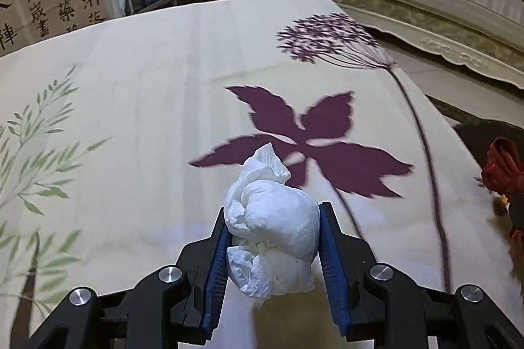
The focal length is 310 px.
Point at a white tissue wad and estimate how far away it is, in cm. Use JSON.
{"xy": [271, 220], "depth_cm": 9.4}
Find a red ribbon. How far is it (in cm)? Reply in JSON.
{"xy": [505, 175], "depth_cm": 13.5}
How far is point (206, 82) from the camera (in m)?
0.250
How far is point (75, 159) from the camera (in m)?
0.190
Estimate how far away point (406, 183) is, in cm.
17.7
